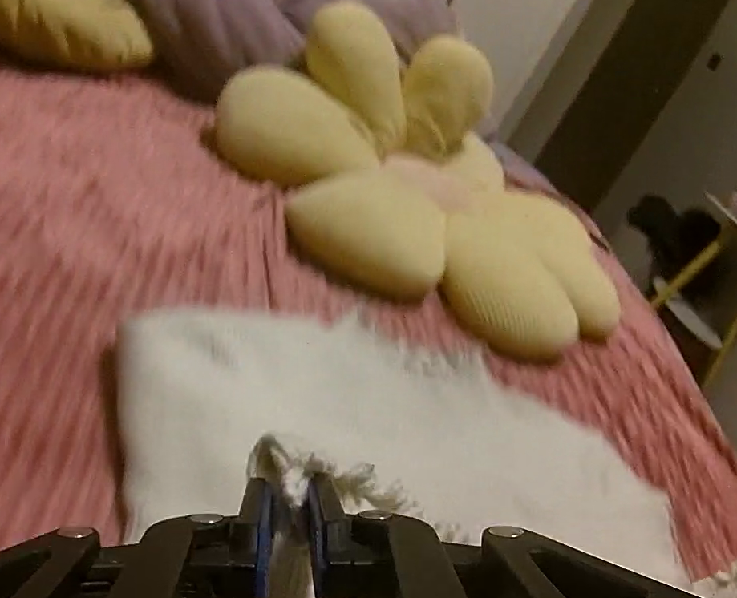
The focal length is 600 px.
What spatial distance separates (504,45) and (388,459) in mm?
2057

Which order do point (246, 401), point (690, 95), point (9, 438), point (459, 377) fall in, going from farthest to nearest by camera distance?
point (690, 95)
point (459, 377)
point (246, 401)
point (9, 438)

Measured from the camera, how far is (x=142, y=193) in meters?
0.487

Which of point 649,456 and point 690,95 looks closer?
point 649,456

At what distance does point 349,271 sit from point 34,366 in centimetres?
28.4

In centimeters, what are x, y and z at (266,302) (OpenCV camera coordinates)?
(-7.5, 0.2, 44.2)

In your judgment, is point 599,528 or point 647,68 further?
point 647,68

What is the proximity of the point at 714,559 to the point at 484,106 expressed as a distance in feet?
2.032

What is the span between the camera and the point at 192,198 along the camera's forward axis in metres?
0.519

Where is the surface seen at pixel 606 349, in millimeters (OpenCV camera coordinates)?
(286, 56, 676)

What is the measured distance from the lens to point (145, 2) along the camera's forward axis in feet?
2.103

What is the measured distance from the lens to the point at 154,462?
10.65 inches

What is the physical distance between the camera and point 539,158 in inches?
158.07

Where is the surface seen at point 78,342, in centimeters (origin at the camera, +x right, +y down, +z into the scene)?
(-17.0, 2.4, 32.3)

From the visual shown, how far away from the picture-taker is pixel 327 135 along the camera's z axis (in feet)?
1.999

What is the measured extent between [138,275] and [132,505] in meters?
0.194

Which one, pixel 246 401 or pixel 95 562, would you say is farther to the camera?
pixel 246 401

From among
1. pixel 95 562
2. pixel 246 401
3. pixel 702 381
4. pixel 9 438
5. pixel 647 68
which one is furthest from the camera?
pixel 647 68

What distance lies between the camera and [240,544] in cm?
9.7

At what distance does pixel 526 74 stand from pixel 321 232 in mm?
1923

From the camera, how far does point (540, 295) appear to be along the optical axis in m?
0.571

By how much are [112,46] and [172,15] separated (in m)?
0.087

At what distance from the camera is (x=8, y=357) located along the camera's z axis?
0.289 metres
